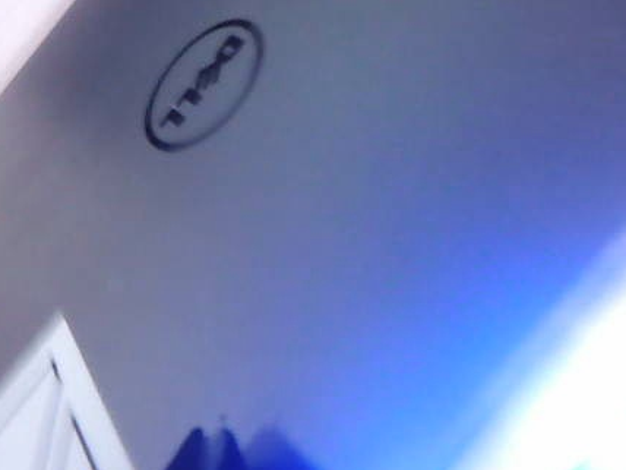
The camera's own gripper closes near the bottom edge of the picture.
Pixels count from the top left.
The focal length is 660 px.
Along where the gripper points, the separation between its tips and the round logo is 8.9 cm.
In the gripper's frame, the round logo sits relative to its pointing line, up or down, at 2.2 cm up.
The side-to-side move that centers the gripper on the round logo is 0.9 cm left.
